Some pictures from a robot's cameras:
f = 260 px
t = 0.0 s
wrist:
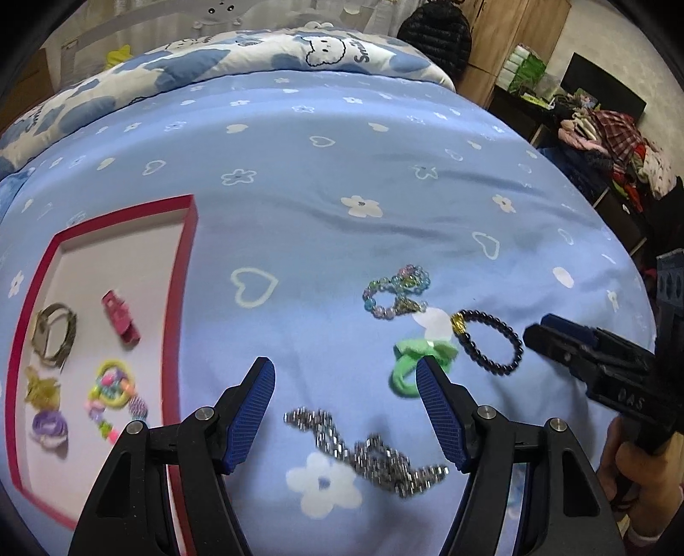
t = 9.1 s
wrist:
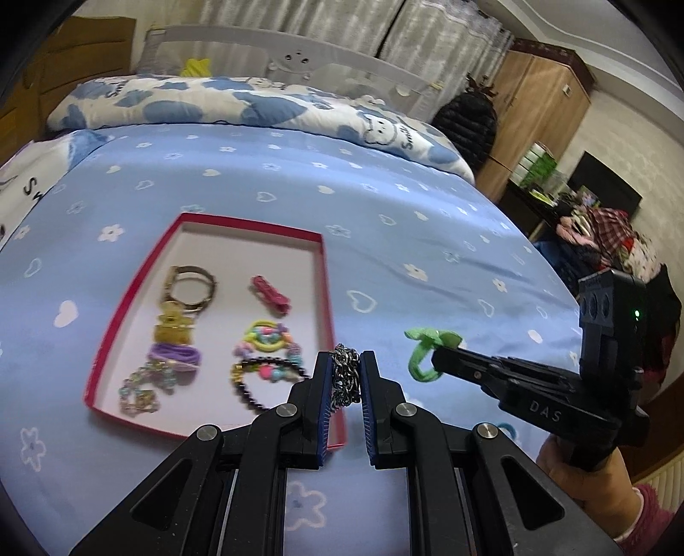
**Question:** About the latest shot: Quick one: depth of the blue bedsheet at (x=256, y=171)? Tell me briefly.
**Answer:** 0.501m from the camera.

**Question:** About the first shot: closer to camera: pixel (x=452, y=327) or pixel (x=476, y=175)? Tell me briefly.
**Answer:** Pixel (x=452, y=327).

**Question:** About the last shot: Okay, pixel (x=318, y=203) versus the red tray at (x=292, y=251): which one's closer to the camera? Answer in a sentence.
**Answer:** That's the red tray at (x=292, y=251).

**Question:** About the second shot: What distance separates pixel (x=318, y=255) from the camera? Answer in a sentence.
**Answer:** The camera is 0.363m from pixel (x=318, y=255).

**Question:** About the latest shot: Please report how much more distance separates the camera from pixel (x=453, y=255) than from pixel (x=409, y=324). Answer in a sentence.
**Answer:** Pixel (x=453, y=255) is 0.194m farther back.

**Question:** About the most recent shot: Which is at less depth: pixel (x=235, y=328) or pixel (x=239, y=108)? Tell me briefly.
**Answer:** Pixel (x=235, y=328), I think.

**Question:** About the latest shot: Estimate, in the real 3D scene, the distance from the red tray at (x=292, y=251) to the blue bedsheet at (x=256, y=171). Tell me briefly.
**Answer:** Looks like 0.271m.

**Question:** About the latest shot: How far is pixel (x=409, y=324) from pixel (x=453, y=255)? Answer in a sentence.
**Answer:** They're about 0.272m apart.

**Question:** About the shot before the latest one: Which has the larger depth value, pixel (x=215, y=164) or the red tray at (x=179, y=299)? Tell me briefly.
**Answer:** Farther: pixel (x=215, y=164)

